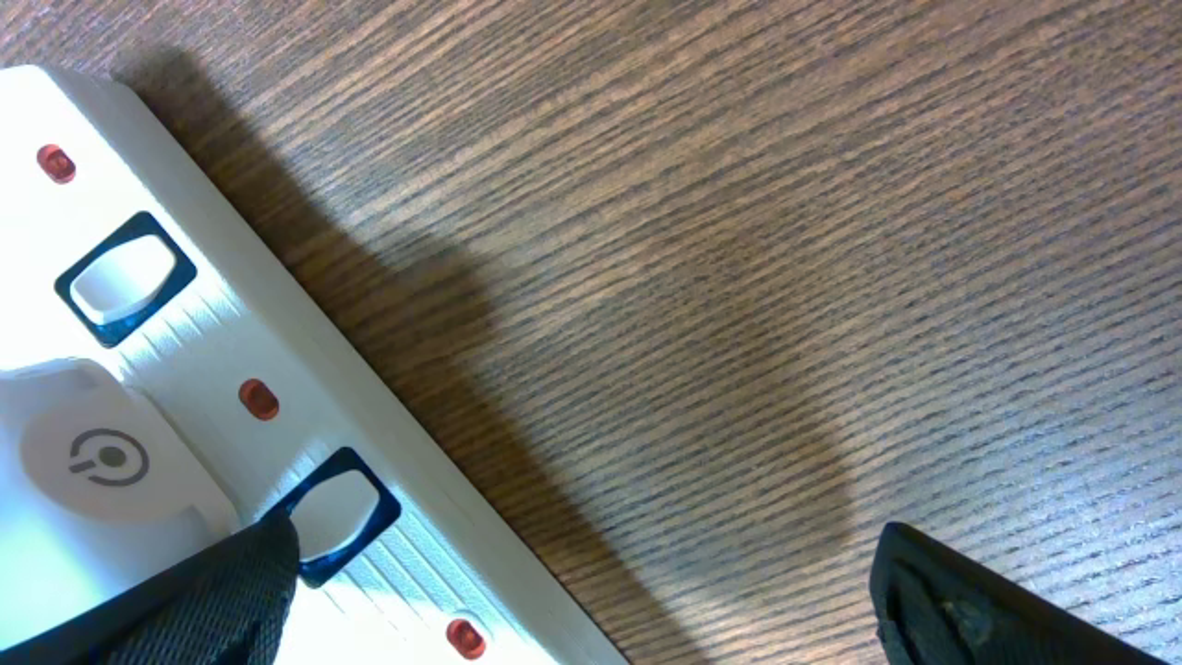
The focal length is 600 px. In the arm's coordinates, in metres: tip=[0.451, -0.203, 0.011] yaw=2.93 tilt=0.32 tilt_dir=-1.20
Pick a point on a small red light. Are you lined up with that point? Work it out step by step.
Small red light: pixel (56, 163)
Going straight down, the gripper lands at: (604, 496)
Offset right in the picture ≈ -0.095 m
Offset up in the picture ≈ 0.061 m
Picture right, in the arm's axes = (cos(yaw), sin(yaw)) = (cos(2.93), sin(2.93)) = (-0.978, 0.210)
Picture up, in the arm's axes = (-sin(yaw), cos(yaw)) = (-0.210, -0.978)
Move = offset right * picture right + offset up * picture up = -0.095 * (-0.978, 0.210) + 0.061 * (-0.210, -0.978) = (0.080, -0.080) m
Goal = tip + move = (0.451, -0.203) + (0.080, -0.080) = (0.531, -0.283) m
Distance to move = sqrt(0.080^2 + (-0.080)^2) = 0.113 m
Lined up (within 0.02 m)? 0.113 >= 0.02, so no
